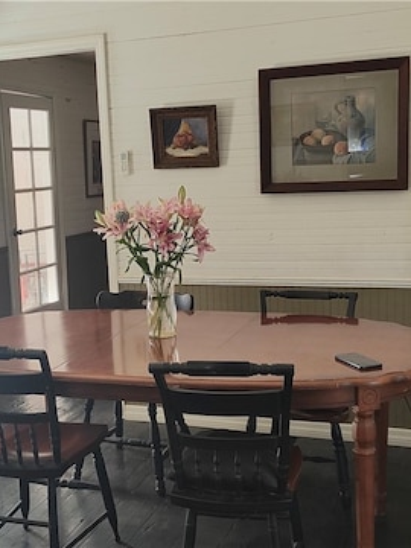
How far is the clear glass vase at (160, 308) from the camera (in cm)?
271.9
